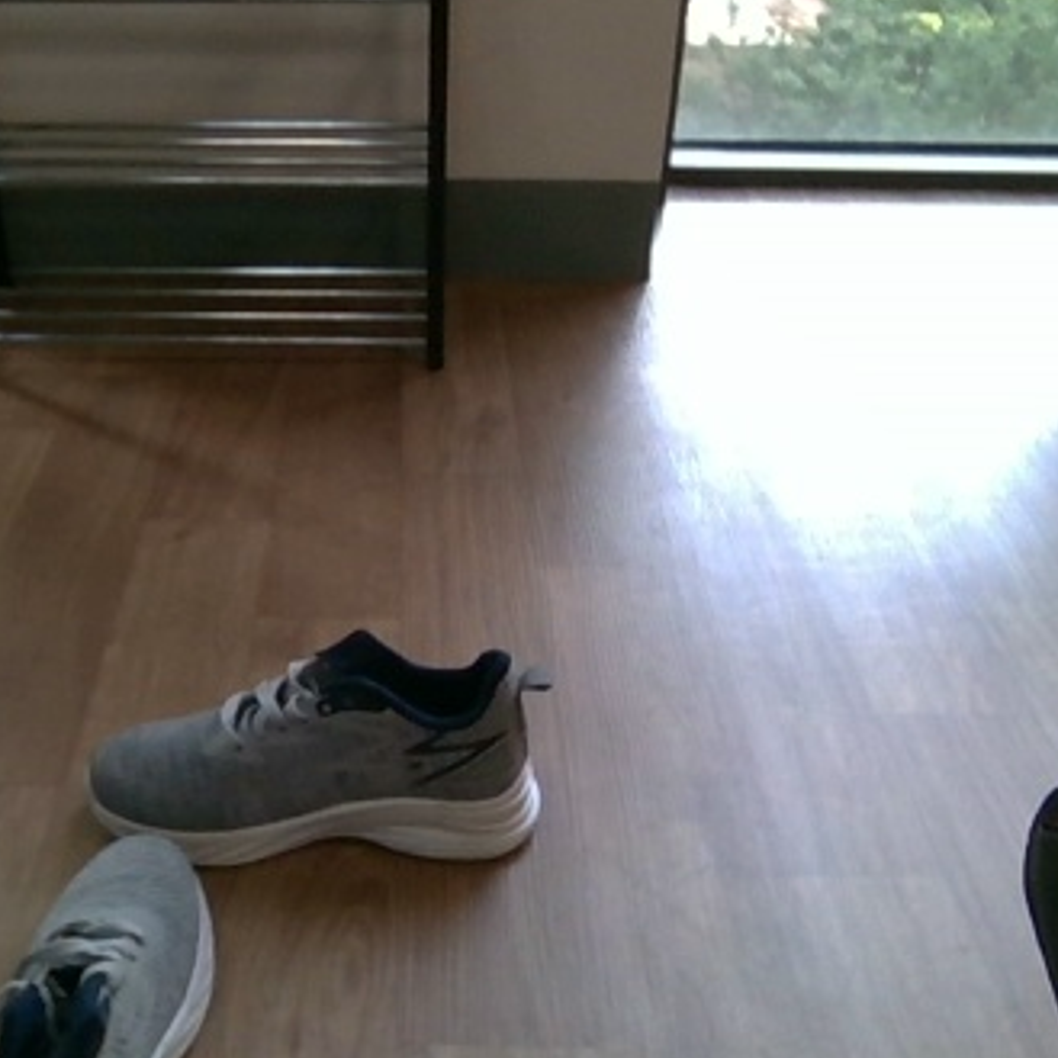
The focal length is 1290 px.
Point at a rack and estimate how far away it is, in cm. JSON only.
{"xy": [1, 310], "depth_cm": 141.4}
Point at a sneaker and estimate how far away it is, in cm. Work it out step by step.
Position in the image: (387, 750)
Edges: (93, 752), (524, 741)
Size in pixels = sqrt((524 - 93)^2 + (752 - 741)^2) = 431 px
Actual size ≈ 25.4 cm
Distance = focal length * actual size / size in pixels = 1290 * 25.4 / 431 = 76.0 cm
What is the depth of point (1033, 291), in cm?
149.0
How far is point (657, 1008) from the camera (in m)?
0.672
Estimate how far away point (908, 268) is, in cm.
154.9
